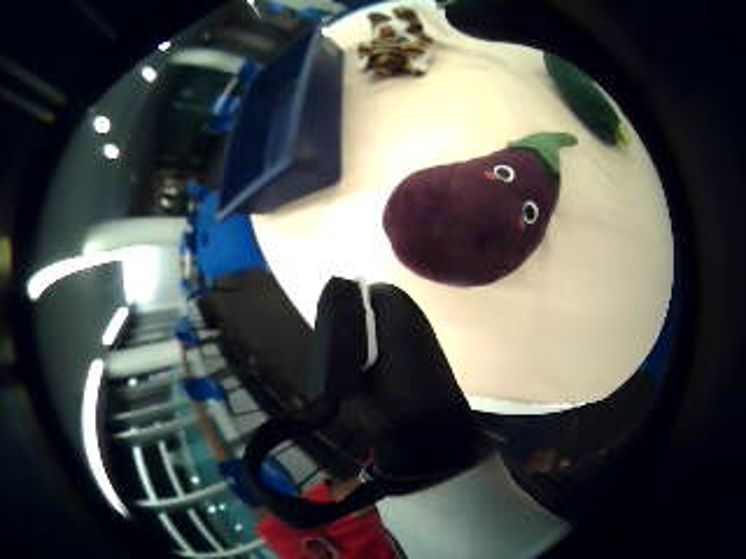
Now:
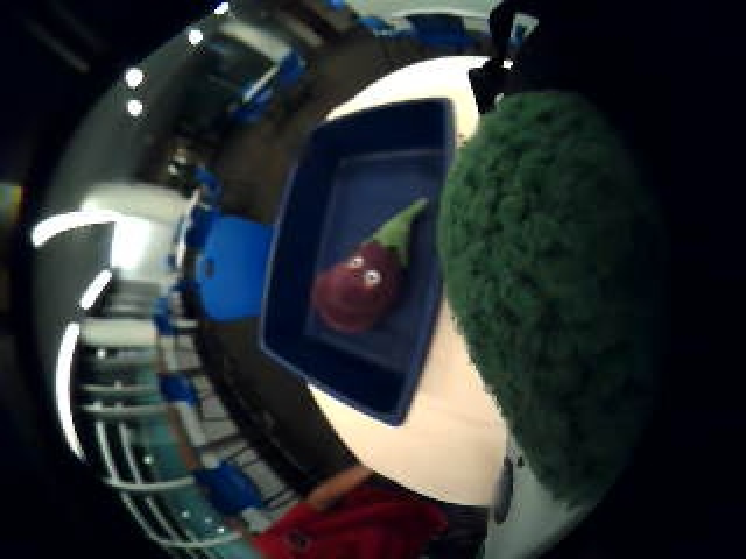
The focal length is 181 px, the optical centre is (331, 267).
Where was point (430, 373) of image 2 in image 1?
[361, 173]
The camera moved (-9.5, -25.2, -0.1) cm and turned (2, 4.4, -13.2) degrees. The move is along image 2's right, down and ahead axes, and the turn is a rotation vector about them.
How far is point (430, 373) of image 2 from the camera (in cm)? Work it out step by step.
In image 1: (361, 173)
Lens distortion: too large to triangulate
Estimated depth ≈ 21.4 cm
